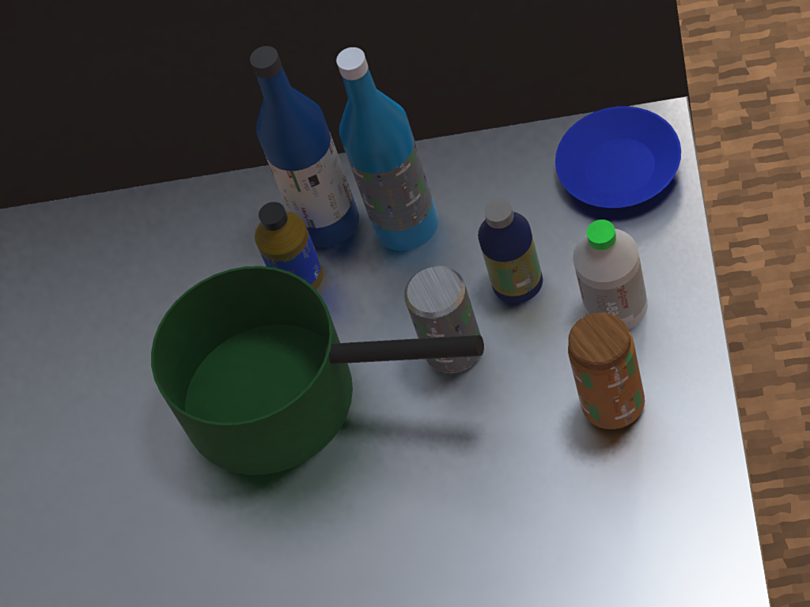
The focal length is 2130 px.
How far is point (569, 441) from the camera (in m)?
2.26
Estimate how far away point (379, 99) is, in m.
2.26
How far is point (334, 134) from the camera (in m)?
3.06
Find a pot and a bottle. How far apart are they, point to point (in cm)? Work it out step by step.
Pot: at (263, 364), depth ≈ 238.7 cm
Bottle: at (384, 160), depth ≈ 229.9 cm
Offset across the image ≈ 26.2 cm
Depth offset = 238.7 - 229.9 = 8.8 cm
Total distance = √(offset across the image² + depth offset²) = √(26.2² + 8.8²) = 27.6 cm
